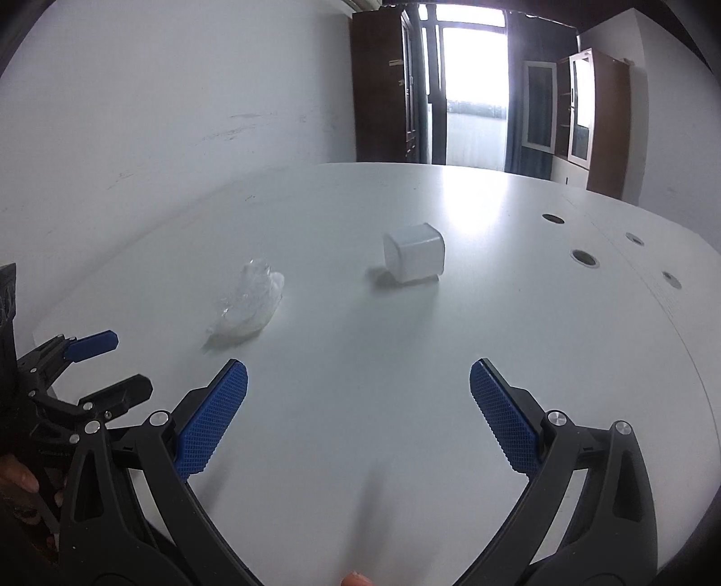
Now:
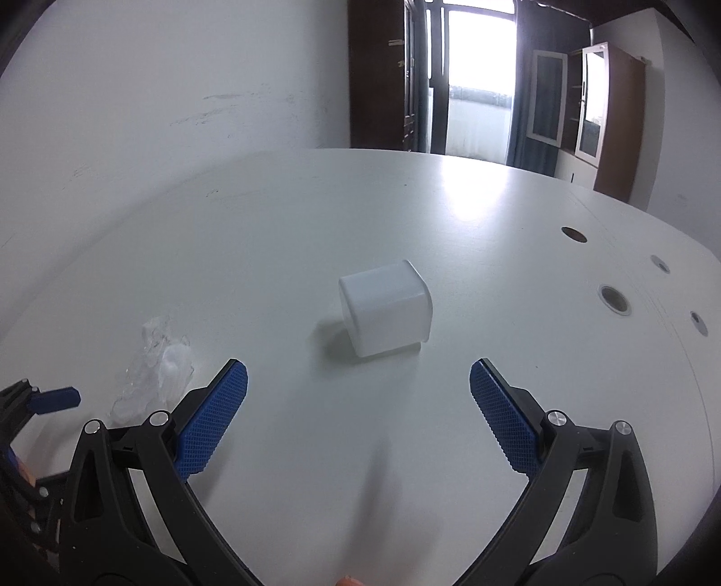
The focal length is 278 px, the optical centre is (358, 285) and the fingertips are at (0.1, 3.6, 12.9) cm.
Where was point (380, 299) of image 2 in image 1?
[413, 240]
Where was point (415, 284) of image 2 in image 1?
[434, 233]
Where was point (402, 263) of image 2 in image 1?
[423, 224]
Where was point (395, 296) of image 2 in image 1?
[423, 239]
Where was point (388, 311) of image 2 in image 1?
[420, 246]
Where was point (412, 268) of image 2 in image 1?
[430, 226]
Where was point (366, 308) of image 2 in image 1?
[406, 244]
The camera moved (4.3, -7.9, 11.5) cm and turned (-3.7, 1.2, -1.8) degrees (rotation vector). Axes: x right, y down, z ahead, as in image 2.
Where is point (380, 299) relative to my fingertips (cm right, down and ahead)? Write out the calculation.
Same point in image 1: (413, 240)
Lens distortion: small
Without the rotation = (413, 240) rotated by (3.7, -1.2, 1.8) degrees = (409, 223)
Parallax in y = 223 − 299 = -76 px
Pixels from centre = 223 − 285 = -62 px
Depth = (focal length × move down − pixels from centre × move ahead) / parallax = (278 × (-7.9) − (-62) × 11.5) / (-76) = (-2196.2 − (-713)) / (-76) = -1483.2 / (-76) = 19.5 cm
Right of the camera = (x − centre x) × depth / focal length = (380 − 358) × 19.5 / 278 = 1.5 cm
Down from the camera = (y − centre y) × depth / focal length = (299 − 285) × 19.5 / 278 = 1.0 cm
Offset = (right, down, depth) − fingertips = (1.5, 1.0, 19.5) − (0.1, 3.6, 12.9) = (1.4, -2.6, 6.6) cm
Would the fingertips close on that exact spot? no
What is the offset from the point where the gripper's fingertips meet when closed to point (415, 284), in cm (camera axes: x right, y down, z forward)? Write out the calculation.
Same point in image 1: (434, 233)
Lens distortion: small
Without the rotation = (434, 233) rotated by (3.7, -1.2, 1.8) degrees = (431, 217)
Parallax in y = 217 − 284 = -67 px
Pixels from centre = 217 − 285 = -68 px
Depth = (focal length × move down − pixels from centre × move ahead) / parallax = (278 × (-7.9) − (-68) × 11.5) / (-67) = (-2196.2 − (-782)) / (-67) = -1414.2 / (-67) = 21.1 cm
Right of the camera = (x − centre x) × depth / focal length = (415 − 358) × 21.1 / 278 = 4.3 cm
Down from the camera = (y − centre y) × depth / focal length = (284 − 285) × 21.1 / 278 = -0.1 cm
Offset = (right, down, depth) − fingertips = (4.3, -0.1, 21.1) − (0.1, 3.6, 12.9) = (4.2, -3.7, 8.2) cm
Would the fingertips close on that exact spot? no
